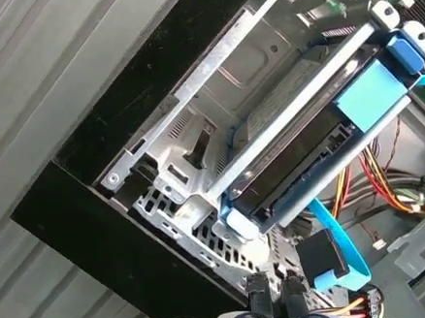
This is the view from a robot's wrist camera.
distance camera to the spot at pixel column 257, row 206 (centimeters)	18.5
distance camera to the disk at column 311, row 139 (centimeters)	17.4
distance camera to the spot at pixel column 373, row 117 (centimeters)	16.5
distance camera to the spot at pixel column 53, row 294 (centimeters)	39.3
distance camera to the spot at pixel column 290, row 215 (centimeters)	19.1
distance camera to the spot at pixel column 77, row 202 (centimeters)	16.8
